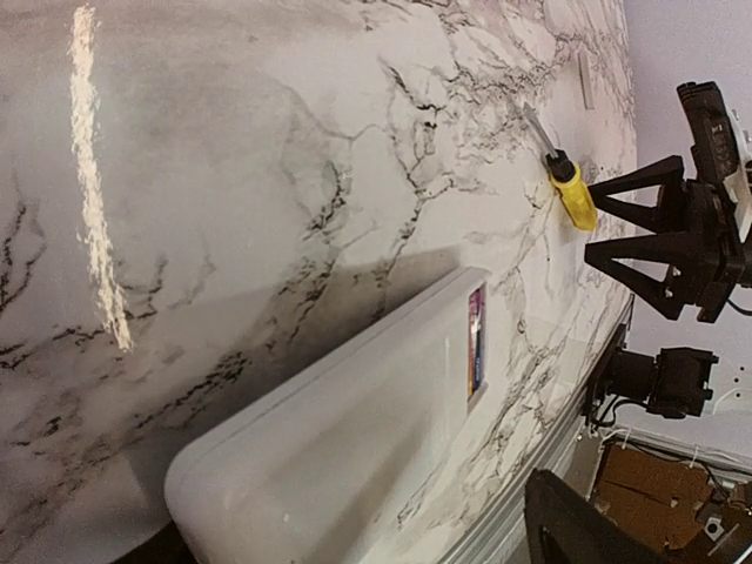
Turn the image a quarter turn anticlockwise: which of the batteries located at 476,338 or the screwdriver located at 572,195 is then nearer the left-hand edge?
The screwdriver
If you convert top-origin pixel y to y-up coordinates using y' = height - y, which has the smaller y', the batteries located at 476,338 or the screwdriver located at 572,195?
The batteries
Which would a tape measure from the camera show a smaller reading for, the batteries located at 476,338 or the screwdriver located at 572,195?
The batteries
